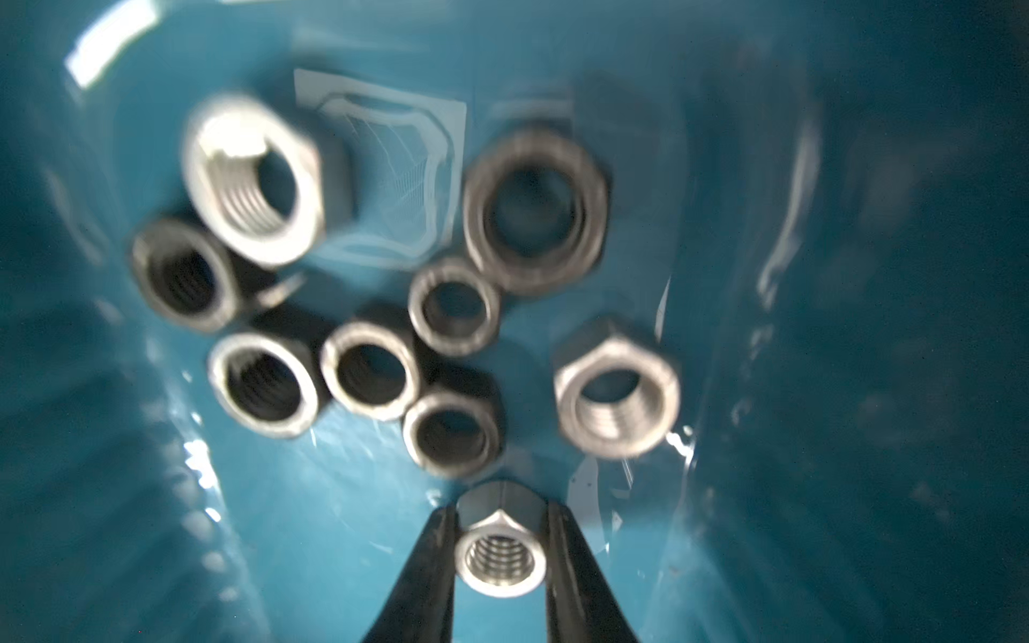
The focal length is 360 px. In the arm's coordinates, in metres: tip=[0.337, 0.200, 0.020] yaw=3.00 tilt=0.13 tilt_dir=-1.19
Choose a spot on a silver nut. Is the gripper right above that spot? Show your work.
Silver nut: at (499, 551)
Where the gripper would land: (508, 527)
Error right in the picture: about -0.001 m
Error up in the picture: about -0.004 m
Picture right, in the arm's axes = (cos(yaw), sin(yaw)) = (cos(3.00), sin(3.00)) = (-0.990, 0.141)
Picture up, in the arm's axes = (-sin(yaw), cos(yaw)) = (-0.141, -0.990)
Move = error right * picture right + error up * picture up = -0.001 * (-0.990, 0.141) + (-0.004) * (-0.141, -0.990) = (0.002, 0.004) m
Goal = tip + move = (0.337, 0.200) + (0.002, 0.004) = (0.339, 0.204) m
Length of the move = sqrt(0.002^2 + 0.004^2) = 0.004 m
Lined up (within 0.02 m)? 0.004 < 0.02, so yes
